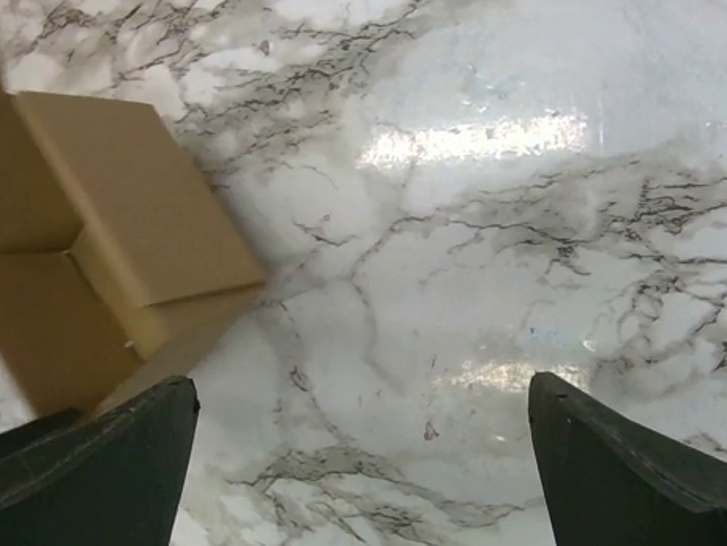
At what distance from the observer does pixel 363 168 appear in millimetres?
263

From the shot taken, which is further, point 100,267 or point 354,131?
point 100,267

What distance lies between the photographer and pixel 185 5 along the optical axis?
0.987ft

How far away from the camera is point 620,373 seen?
8.69 inches

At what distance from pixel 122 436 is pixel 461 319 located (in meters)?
0.16

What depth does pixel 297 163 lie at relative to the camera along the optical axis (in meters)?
0.28

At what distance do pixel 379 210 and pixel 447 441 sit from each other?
10.1cm

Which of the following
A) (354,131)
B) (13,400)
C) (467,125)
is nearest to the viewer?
(467,125)

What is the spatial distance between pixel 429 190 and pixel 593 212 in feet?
0.21

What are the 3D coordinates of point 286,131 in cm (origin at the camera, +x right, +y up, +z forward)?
(-3.4, 6.3, 28.1)

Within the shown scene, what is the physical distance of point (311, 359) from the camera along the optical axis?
28.9 cm

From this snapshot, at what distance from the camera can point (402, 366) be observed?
0.27 m

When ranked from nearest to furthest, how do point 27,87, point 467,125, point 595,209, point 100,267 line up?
point 595,209 < point 467,125 < point 100,267 < point 27,87

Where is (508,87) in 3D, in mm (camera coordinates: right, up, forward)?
(53, 68, 230)

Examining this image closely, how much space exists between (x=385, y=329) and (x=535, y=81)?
11.5cm

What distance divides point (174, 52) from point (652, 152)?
224 millimetres

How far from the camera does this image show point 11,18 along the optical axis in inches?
14.40

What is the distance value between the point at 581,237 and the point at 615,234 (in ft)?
0.04

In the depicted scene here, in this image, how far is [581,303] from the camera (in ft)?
0.74

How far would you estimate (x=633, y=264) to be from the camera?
21.5cm

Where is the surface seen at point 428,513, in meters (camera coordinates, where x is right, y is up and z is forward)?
(0.029, -0.106, 0.268)

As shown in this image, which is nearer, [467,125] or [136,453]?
[136,453]

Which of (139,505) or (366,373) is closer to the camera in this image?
(139,505)
